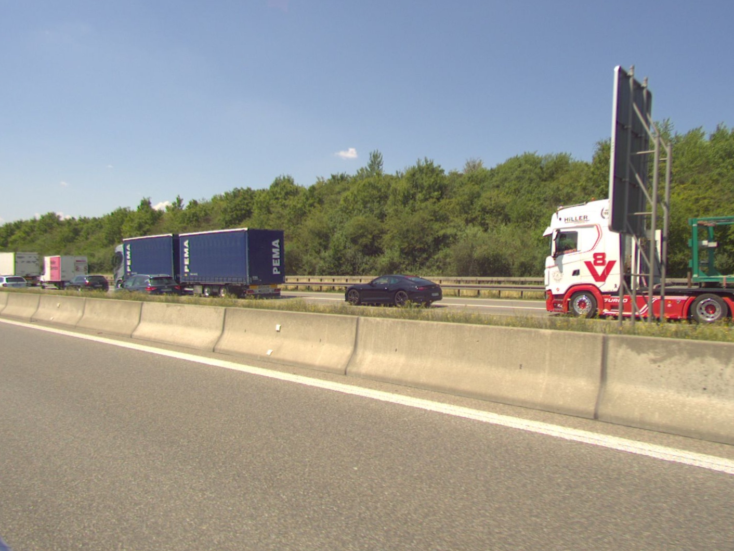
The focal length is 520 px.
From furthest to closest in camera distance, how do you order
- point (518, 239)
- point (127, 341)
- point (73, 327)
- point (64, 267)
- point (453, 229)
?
point (64, 267) > point (453, 229) > point (518, 239) > point (73, 327) > point (127, 341)

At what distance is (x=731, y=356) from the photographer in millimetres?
4455

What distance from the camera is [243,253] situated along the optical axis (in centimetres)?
2971

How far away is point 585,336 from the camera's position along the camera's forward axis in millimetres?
5298

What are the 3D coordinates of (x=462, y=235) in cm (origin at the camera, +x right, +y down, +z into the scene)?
(823, -338, 4434)

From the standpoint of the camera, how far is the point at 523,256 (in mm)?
38388

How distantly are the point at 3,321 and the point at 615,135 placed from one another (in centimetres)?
1887

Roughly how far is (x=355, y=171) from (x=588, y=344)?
68.0 m

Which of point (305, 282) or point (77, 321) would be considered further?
point (305, 282)

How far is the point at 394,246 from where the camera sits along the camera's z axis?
1843 inches

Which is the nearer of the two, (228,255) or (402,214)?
(228,255)

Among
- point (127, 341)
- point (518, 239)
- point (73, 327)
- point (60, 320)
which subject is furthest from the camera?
point (518, 239)

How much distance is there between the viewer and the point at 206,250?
3240 centimetres

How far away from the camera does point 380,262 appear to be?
47846 millimetres

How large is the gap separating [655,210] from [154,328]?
1000 centimetres

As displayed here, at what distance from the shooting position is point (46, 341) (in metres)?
11.9

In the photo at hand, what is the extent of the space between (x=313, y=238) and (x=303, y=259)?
257 cm

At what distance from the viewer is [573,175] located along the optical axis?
1811 inches

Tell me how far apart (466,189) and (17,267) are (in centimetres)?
5054

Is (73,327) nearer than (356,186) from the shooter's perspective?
Yes

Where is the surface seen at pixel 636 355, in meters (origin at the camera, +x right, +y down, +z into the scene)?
(2.60, 0.75, 4.94)

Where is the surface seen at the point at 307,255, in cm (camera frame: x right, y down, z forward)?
(-645, -219, 5719)

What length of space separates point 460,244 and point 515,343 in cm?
3699
